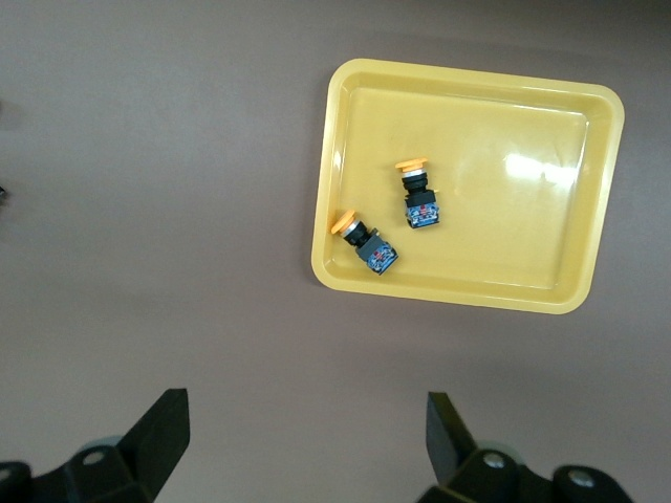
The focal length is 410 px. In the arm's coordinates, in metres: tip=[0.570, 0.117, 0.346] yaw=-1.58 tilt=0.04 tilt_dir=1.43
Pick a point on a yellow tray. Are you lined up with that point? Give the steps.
Yellow tray: pixel (520, 149)
Going straight down, the gripper lands at: (336, 272)
Gap right in the image ≈ 0.221 m
Gap up in the image ≈ 0.144 m
Image right, in the arm's axes = (cos(yaw), sin(yaw)) = (cos(-1.58), sin(-1.58)) = (-0.009, -1.000)
Image up, in the arm's axes = (-sin(yaw), cos(yaw)) = (1.000, -0.009)
Move = gap right · image right + gap up · image up = 0.221 · (-0.009, -1.000) + 0.144 · (1.000, -0.009) = (0.142, -0.222) m
New position = tip + move = (0.570, 0.117) + (0.142, -0.222) = (0.712, -0.105) m
Distance to move = √(0.142² + (-0.222)²) = 0.264 m
Lined up (within 0.02 m)? 0.264 ≥ 0.02, so no
